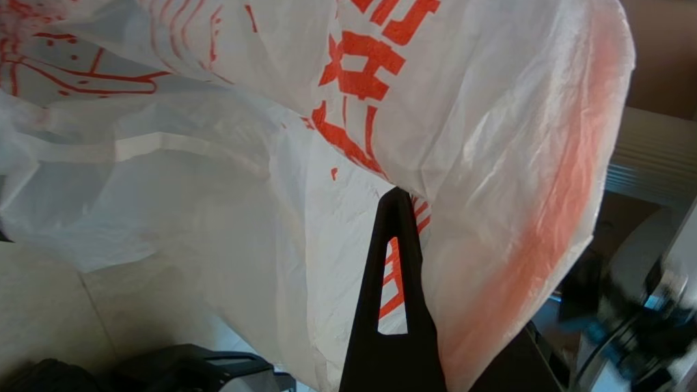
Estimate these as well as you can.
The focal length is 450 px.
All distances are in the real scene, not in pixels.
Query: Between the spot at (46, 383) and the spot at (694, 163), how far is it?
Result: 907 mm
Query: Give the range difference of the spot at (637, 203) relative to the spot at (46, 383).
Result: 182 mm
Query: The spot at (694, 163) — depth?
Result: 621 mm
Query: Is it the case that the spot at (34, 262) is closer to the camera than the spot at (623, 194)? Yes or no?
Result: Yes
